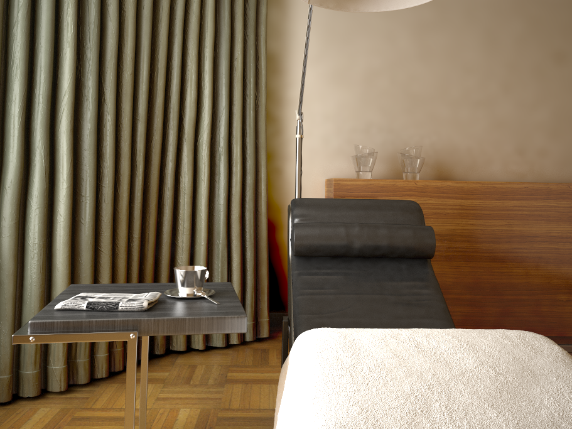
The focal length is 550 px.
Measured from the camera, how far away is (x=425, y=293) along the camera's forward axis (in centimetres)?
210

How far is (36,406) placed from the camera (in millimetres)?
2202

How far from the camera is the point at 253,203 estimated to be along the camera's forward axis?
305 cm

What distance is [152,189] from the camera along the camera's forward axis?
266 cm

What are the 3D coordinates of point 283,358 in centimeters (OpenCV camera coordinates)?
(-1, 54, 217)

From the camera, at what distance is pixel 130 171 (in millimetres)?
2583

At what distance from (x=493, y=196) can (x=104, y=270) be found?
78.1 inches

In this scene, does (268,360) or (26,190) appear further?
(268,360)

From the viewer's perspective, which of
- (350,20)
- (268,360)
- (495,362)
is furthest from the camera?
(350,20)

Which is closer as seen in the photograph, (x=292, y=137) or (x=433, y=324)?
(x=433, y=324)

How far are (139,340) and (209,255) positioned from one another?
533mm

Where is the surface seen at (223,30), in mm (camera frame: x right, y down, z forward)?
(-337, -981, 2887)

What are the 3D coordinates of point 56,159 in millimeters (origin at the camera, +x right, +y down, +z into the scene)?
(-937, -226, 2268)

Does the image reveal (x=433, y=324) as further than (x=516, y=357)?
Yes

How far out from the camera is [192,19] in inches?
108

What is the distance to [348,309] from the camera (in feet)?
6.62

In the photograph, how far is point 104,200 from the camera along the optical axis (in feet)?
7.96

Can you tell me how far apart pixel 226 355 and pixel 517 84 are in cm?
235

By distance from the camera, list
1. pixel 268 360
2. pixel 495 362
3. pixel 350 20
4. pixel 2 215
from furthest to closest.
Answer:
pixel 350 20 → pixel 268 360 → pixel 2 215 → pixel 495 362

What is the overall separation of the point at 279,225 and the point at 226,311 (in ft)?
6.22

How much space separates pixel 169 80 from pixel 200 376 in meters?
1.40

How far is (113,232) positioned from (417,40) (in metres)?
2.13

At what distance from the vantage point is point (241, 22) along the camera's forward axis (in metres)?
2.95
